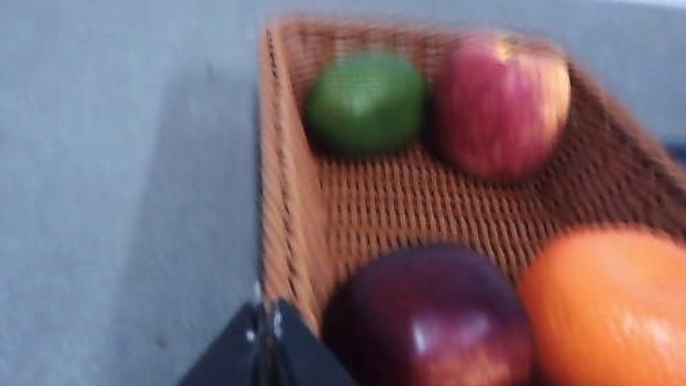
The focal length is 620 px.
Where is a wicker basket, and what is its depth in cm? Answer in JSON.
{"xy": [333, 212], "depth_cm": 32.1}
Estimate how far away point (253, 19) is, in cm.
56.8
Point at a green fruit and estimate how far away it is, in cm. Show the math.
Position in the image: (364, 103)
Opposite edges: (306, 103), (424, 103)
Size in pixels = 424 - 306 = 118 px
Real size ≈ 6.8 cm
Distance = focal length · real size / size in pixels = 620 · 6.8 / 118 = 35.7 cm
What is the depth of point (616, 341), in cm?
20.1
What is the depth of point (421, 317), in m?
0.192
